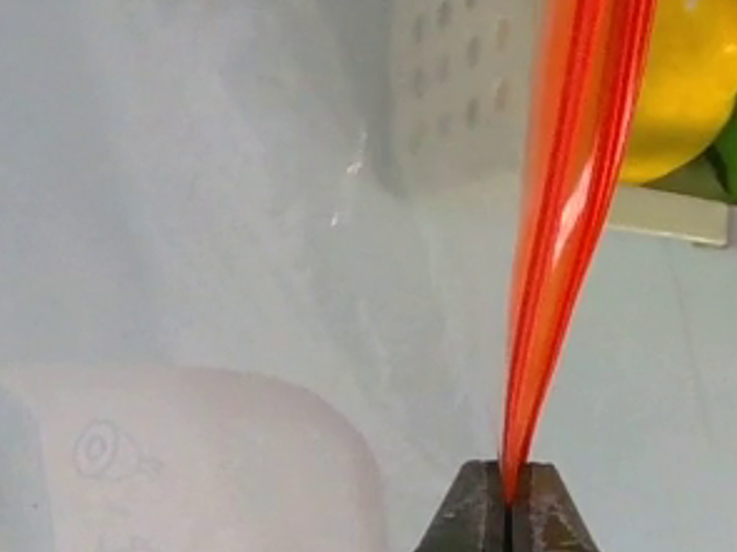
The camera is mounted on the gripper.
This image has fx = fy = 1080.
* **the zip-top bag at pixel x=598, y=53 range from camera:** 4.6 inches
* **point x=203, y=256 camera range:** 11.5 inches
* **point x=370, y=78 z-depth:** 12.5 inches
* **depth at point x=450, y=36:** 11.0 inches
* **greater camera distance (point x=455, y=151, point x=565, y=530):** Point x=455, y=151
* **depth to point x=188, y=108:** 11.6 inches
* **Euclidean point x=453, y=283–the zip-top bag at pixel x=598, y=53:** 8.2 inches
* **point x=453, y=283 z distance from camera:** 12.7 inches
